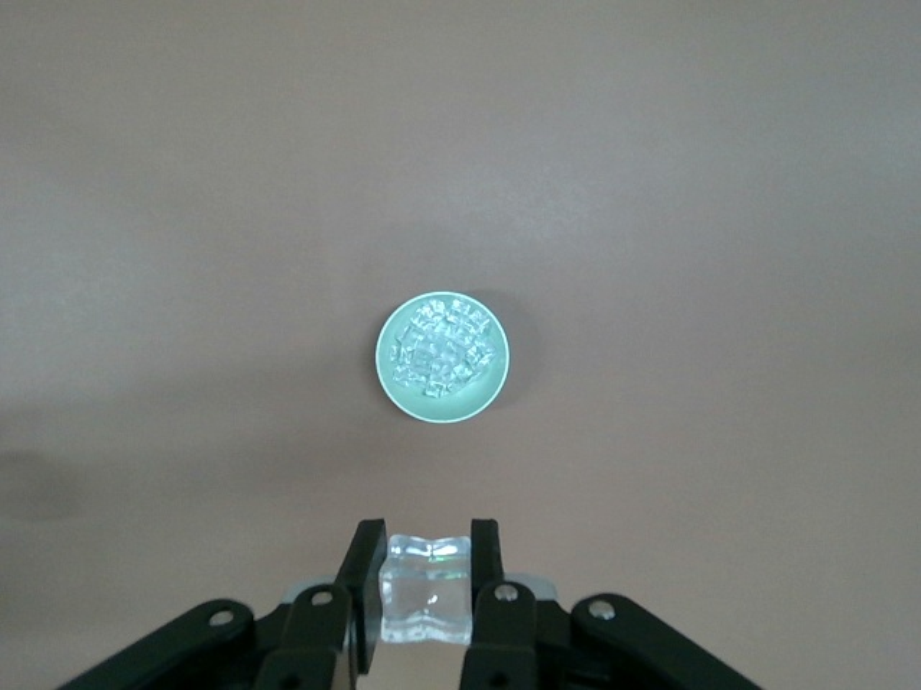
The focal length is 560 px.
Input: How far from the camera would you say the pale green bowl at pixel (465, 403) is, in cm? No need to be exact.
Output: 59 cm
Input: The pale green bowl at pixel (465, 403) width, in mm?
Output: 135 mm
